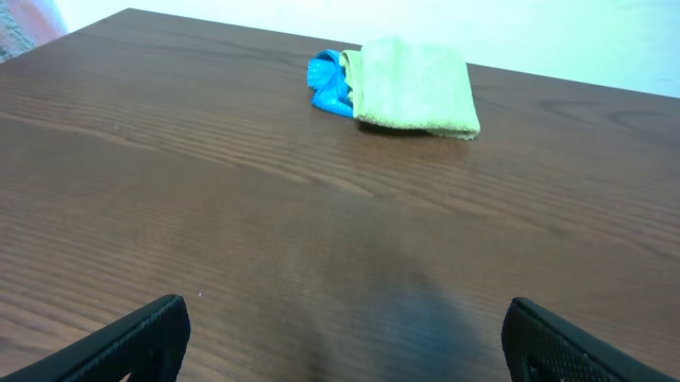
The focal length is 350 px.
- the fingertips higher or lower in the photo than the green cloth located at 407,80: lower
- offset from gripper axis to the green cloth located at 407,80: 7.1cm to the right / 1.5cm up
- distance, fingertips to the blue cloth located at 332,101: 34.9cm
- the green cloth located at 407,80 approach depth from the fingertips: 32.6cm
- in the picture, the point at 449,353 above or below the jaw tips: below
